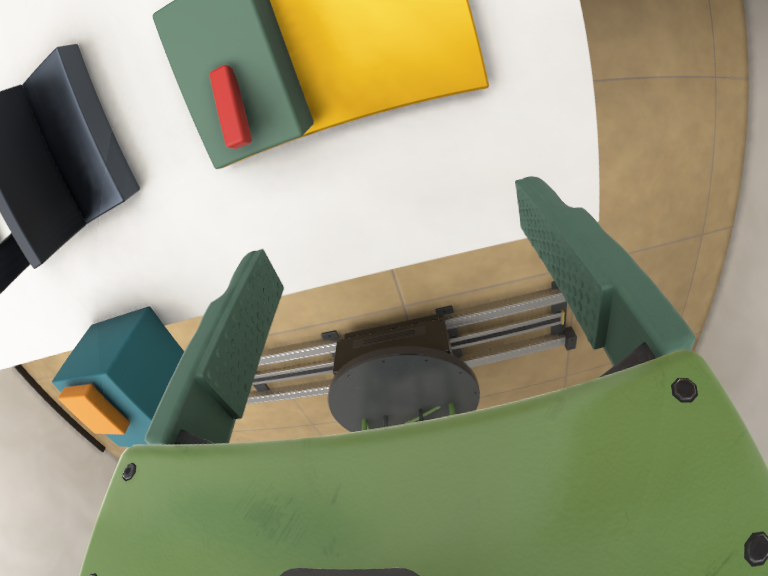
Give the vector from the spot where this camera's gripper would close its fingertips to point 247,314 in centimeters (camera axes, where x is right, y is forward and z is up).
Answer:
(-5.1, -2.1, -3.0)

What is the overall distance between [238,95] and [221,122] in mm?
15

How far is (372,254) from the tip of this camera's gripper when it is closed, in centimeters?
9.9

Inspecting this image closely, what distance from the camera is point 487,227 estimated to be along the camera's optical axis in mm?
230

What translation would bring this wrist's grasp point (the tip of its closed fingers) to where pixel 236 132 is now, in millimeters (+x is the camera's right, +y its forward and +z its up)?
(-65, -7, 45)

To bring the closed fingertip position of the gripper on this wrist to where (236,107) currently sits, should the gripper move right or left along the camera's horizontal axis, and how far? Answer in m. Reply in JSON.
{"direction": "left", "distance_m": 0.066}

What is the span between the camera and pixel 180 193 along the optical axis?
8.40 inches

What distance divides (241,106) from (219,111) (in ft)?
0.03

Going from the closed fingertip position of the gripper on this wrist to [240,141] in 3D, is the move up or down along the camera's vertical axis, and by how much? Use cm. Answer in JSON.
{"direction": "up", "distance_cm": 4.2}

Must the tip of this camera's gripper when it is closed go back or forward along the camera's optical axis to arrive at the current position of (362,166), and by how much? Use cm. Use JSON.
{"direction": "forward", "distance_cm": 6.2}

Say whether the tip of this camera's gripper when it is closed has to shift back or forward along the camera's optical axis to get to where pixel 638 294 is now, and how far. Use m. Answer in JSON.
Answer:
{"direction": "back", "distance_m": 0.078}

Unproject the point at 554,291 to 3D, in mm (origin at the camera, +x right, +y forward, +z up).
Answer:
(579, 1154, -12)

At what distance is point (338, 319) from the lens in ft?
4.12

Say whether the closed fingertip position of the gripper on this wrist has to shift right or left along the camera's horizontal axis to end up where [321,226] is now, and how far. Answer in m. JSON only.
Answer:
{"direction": "left", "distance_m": 0.043}

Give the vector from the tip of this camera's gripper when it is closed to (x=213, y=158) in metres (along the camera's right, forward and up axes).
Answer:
(-0.087, 0.015, 0.043)

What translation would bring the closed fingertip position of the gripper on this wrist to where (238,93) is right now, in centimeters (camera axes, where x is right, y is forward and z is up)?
(-6.7, -0.7, 6.5)

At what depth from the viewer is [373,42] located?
6.08 inches

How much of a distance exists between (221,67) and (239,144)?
1.48 inches

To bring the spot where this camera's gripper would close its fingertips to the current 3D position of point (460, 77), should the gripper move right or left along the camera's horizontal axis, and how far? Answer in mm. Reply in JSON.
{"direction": "right", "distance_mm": 37}

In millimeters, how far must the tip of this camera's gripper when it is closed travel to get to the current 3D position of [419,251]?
99
